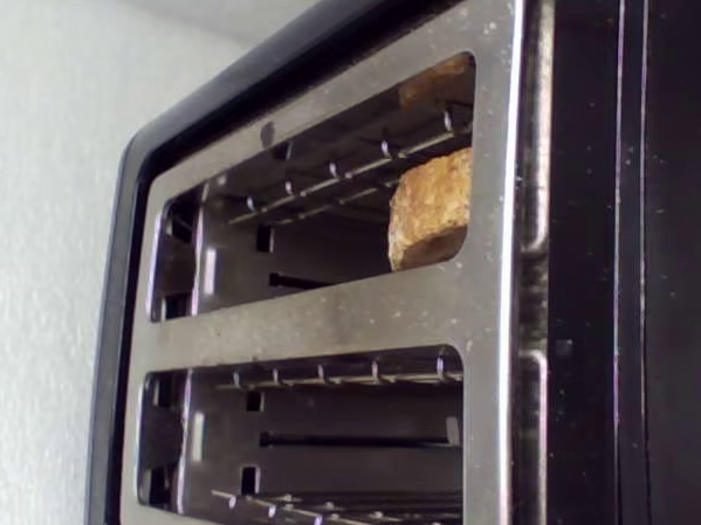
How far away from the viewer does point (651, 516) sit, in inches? ~5.1 inches.
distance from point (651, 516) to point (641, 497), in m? ~0.003 meters.
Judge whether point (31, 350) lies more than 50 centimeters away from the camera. Nope.
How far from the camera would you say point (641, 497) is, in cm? ~13.2 centimeters.
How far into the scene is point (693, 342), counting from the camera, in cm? ~12.9 centimeters.
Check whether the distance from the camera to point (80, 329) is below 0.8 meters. Yep.
